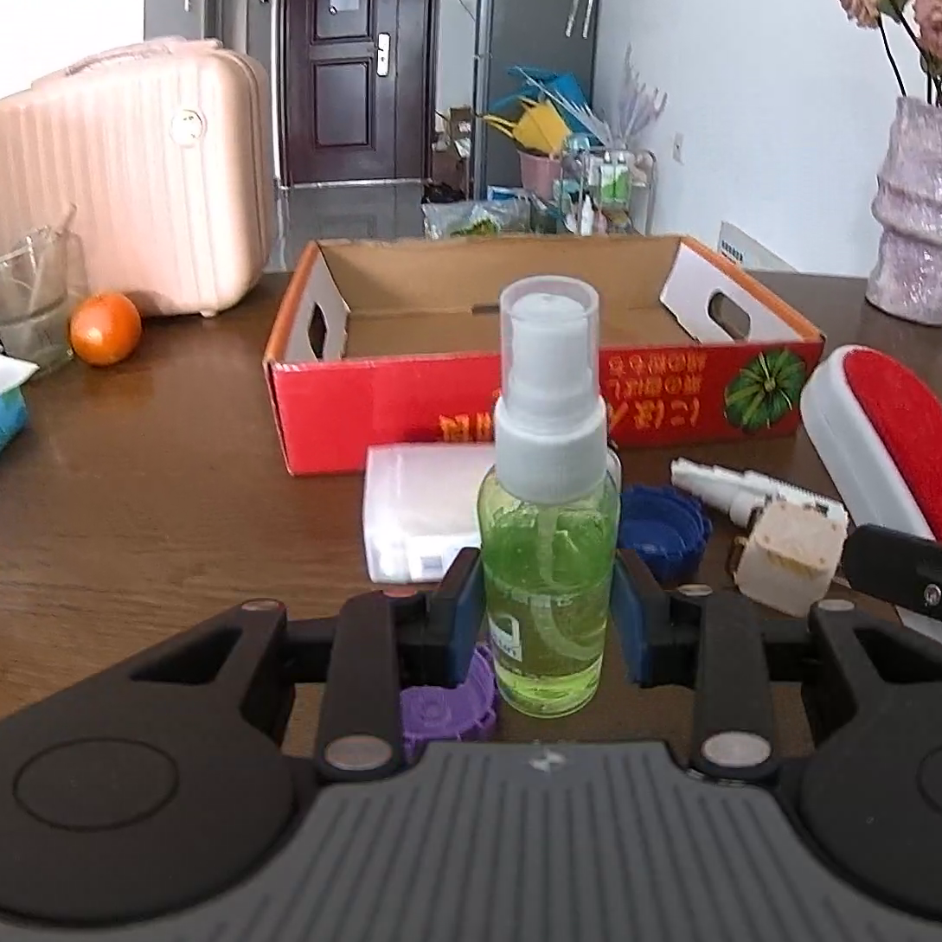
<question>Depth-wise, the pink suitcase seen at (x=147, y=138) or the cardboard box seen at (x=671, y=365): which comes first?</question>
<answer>cardboard box</answer>
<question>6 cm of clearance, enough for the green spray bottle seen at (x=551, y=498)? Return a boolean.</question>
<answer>True</answer>
